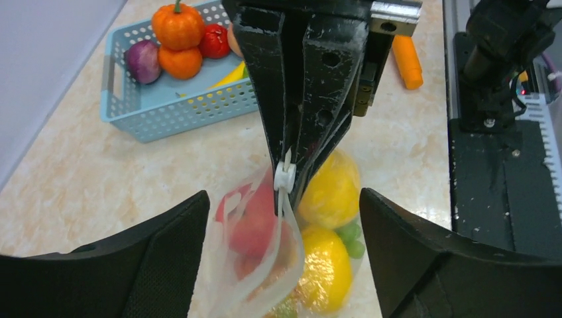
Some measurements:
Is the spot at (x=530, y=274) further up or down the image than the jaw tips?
down
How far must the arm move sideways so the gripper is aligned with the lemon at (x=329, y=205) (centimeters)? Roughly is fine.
4 cm to the right
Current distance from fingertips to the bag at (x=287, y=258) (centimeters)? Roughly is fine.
6 cm
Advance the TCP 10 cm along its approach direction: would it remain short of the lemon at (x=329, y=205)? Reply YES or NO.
NO
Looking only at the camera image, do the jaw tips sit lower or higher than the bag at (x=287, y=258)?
higher
